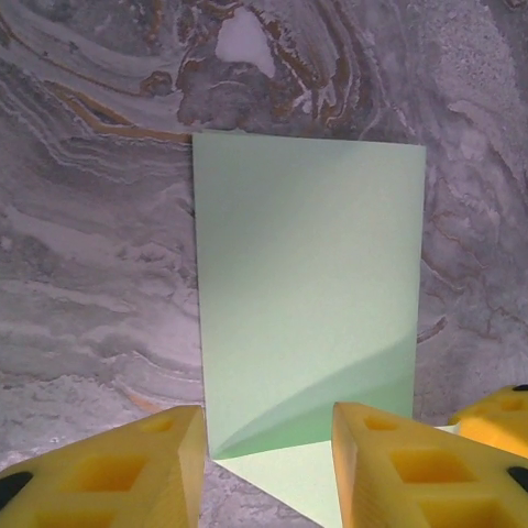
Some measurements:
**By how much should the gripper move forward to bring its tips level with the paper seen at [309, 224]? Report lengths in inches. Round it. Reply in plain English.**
In the gripper's forward direction, the gap from the tips to the paper seen at [309, 224] measures 3 inches.

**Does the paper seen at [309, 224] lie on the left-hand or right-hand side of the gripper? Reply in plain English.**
In the photo, the paper seen at [309, 224] is found to the right of the gripper.

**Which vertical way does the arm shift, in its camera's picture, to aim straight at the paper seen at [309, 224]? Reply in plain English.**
To face the paper seen at [309, 224] head-on, the arm should shift in its camera frame up.

